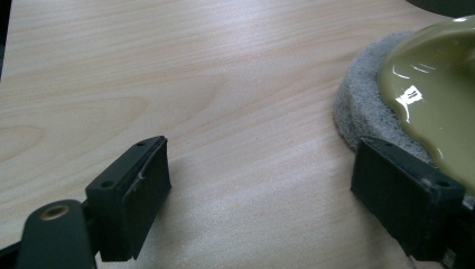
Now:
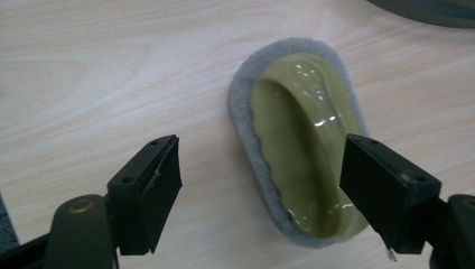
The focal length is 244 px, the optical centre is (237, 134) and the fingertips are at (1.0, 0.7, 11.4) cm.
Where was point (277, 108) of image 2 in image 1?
[438, 89]
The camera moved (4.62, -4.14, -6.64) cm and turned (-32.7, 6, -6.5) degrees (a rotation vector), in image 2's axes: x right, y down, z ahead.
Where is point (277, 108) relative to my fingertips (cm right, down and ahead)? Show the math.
In image 1: (438, 89)
Lens distortion: small
Corrected for the turn = (438, 89) rotated by (32.7, -6, 6.5) degrees = (460, -49)
Disparity in x = 460 - 277 = 183 px
Pixels from centre = 460 - 237 = 223 px
Depth = (focal length * move right - pixels from centre * move ahead) / disparity = (244 * 4.62 - 223 * (-6.64)) / 183 = (1127.28 - (-1480.72)) / 183 = 2608 / 183 = 14.3 cm
Right of the camera = (x - centre x) * depth / focal length = (277 - 237) * 14.3 / 244 = 2.3 cm
Down from the camera = (y - centre y) * depth / focal length = (108 - 134) * 14.3 / 244 = -1.5 cm
From the fingertips = (right, down, depth) - fingertips = (2.3, -1.5, 14.3) - (1.0, 0.7, 11.4) = (1.3, -2.2, 2.9) cm
If I closed now, would that point be between the fingertips? no
